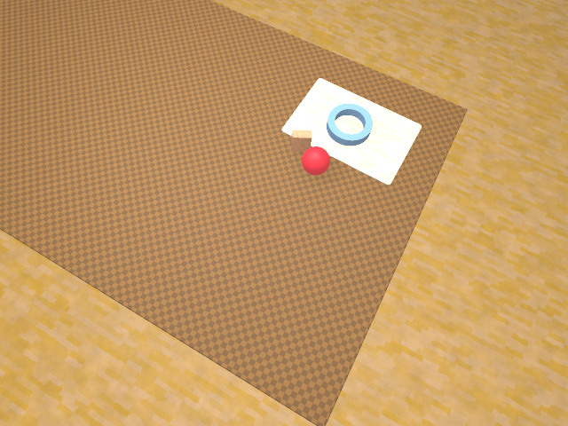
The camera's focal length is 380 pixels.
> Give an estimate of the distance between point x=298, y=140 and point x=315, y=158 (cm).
7
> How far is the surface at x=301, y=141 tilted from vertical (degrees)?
2
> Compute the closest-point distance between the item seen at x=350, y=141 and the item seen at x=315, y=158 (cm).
6
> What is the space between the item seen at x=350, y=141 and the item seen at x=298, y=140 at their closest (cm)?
6
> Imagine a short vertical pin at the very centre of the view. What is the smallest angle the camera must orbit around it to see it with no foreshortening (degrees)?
66
